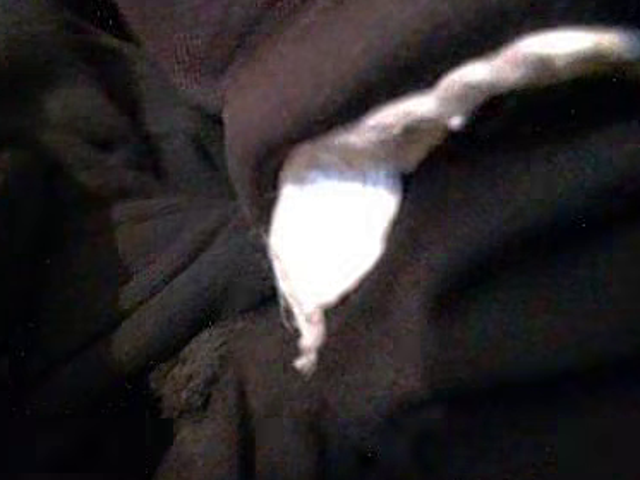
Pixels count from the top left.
- the small white tag near (342, 225)–the black cloth near (452, 328) distance: 1.5 cm.
- distance from the point at (359, 208) to the point at (40, 16): 5.5 cm.
- the black cloth near (452, 328) observed depth: 7.2 cm.
- the point at (244, 326) depth from viewpoint: 9.0 cm.
- distance between the point at (400, 414) and the point at (42, 179): 5.2 cm.
- the small white tag near (342, 225) z distance from camera: 7.7 cm.
